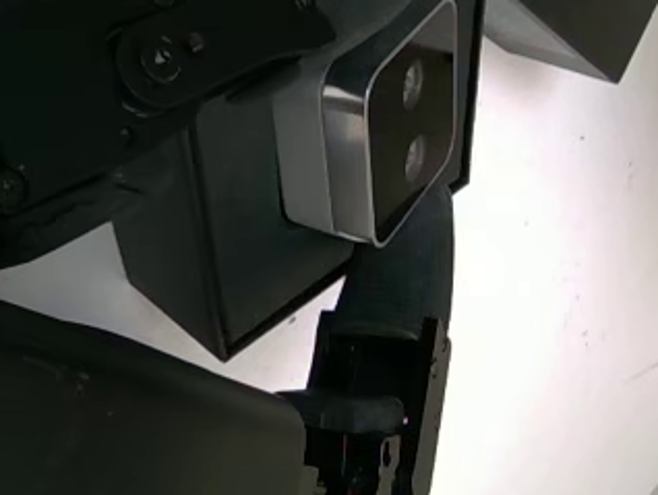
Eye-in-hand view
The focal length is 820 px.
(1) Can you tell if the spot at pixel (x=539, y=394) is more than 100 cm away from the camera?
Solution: no
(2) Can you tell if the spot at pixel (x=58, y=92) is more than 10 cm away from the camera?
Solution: no
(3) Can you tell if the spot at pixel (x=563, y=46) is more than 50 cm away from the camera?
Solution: no
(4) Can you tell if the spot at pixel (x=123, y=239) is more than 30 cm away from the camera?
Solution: no
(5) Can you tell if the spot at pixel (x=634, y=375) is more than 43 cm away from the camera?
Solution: yes
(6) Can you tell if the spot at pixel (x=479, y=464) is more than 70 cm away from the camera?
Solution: no
